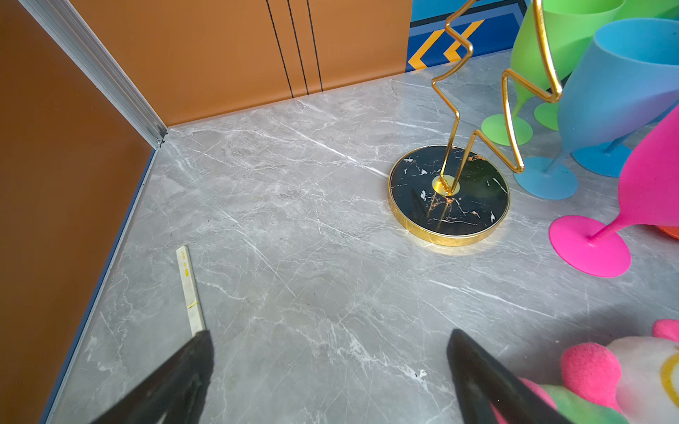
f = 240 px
How far away is the white strip at (196,321) from the hand's fingertips?
10.5 inches
